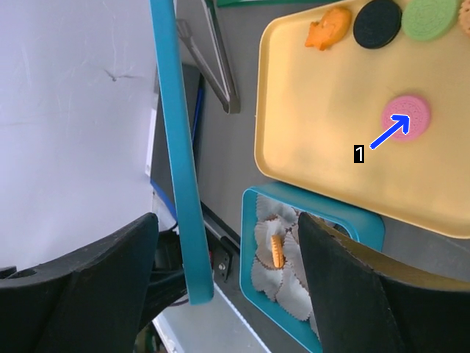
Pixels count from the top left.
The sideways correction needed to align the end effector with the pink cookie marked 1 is 0.173 meters right.
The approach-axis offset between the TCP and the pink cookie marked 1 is 0.145 meters.
